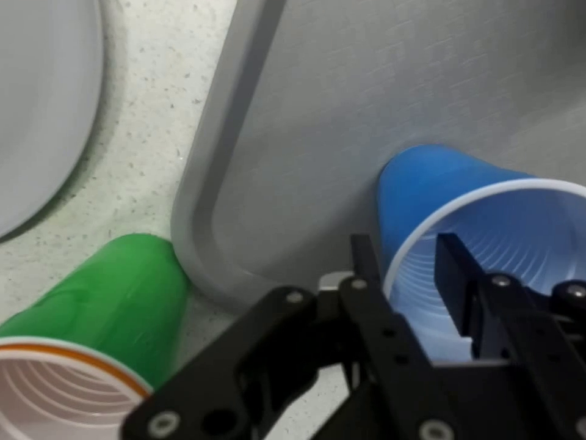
pixel column 310, row 166 to pixel column 484, row 283 depth separation (cm) = 13.6
pixel column 376, row 178 observed depth (cm) = 26.4
pixel column 108, row 109 camera range (cm) = 24.6
